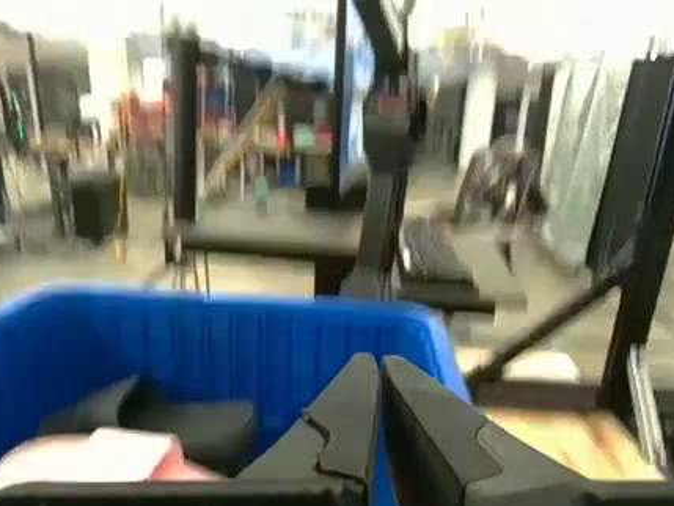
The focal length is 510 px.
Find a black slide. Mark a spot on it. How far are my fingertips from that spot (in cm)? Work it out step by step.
Where the fingertips would meet: pixel (379, 377), depth ≈ 11.0 cm
Black slide: pixel (211, 426), depth ≈ 48.0 cm
Ahead = object depth - fingertip depth = 48.0 - 11.0 = 37.0 cm
Right of the fingertips ≈ -12.5 cm
Down from the fingertips ≈ 11.2 cm
Distance = √(ahead² + right² + down²) = √(37.0² + (-12.5)² + 11.2²) = 40.6 cm
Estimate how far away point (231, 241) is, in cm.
110.2
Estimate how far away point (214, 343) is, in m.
0.557
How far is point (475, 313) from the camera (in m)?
1.036
